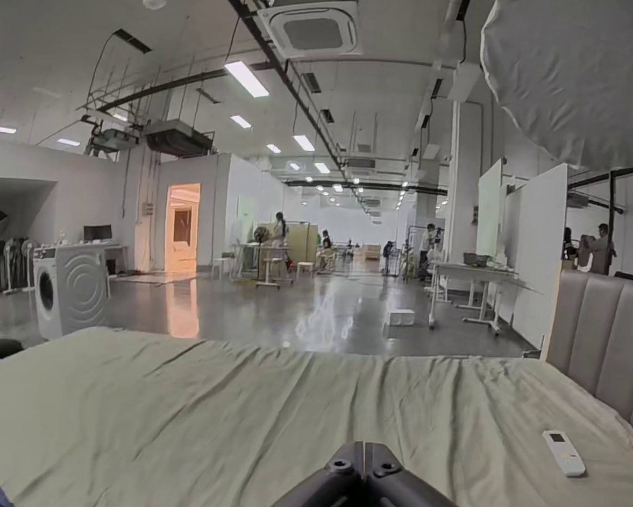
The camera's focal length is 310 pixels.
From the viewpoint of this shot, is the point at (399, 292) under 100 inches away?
no

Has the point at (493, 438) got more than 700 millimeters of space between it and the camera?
no

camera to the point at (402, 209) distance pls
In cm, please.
Roughly 738.8 centimeters from the viewpoint.

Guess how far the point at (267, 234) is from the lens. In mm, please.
It's about 6908 millimeters away.

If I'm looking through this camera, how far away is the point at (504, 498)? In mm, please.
I'd say 293 millimeters.

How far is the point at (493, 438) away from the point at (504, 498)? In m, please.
They're about 0.173 meters apart.

